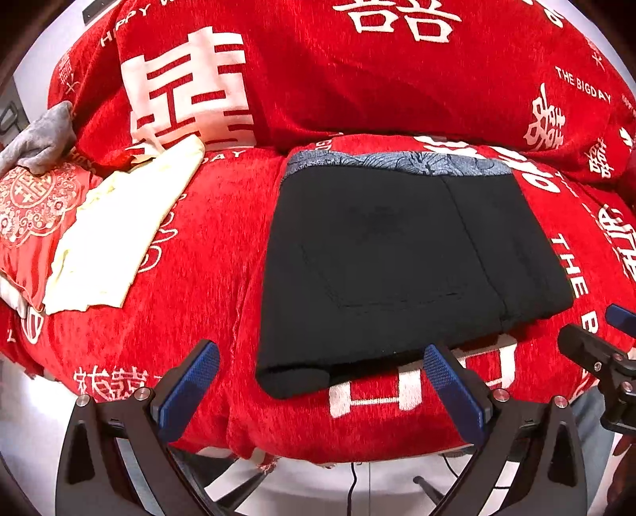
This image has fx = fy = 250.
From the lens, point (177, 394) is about 0.069 meters away.
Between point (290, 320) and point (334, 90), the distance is 0.434 meters.
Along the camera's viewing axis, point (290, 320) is 0.161 meters out.
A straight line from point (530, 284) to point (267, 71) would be 0.525 meters long.
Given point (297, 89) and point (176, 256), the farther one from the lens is point (297, 89).
